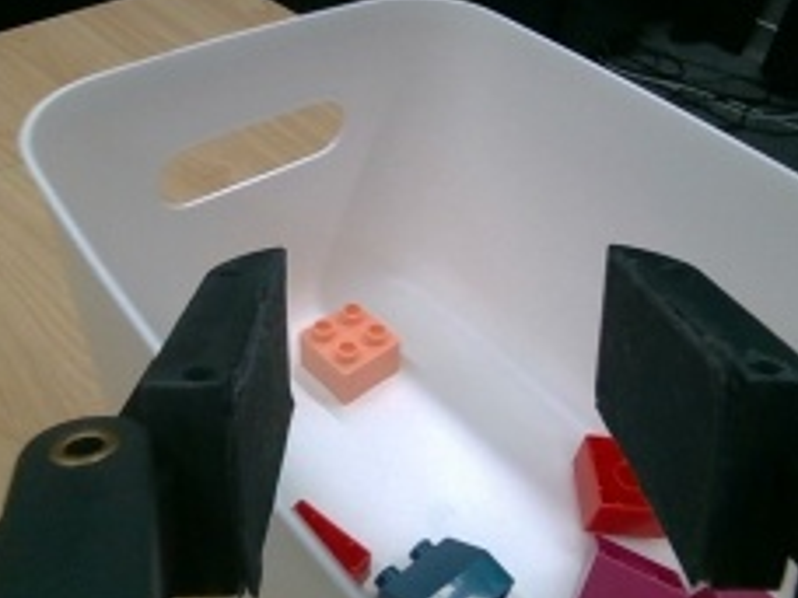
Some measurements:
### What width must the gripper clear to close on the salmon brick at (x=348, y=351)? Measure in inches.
1.5 in.

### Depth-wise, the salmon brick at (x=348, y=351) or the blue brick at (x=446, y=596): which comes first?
The blue brick.

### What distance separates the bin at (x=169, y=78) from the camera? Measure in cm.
24.6 cm.

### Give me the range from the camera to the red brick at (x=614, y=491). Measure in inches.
10.9 in.

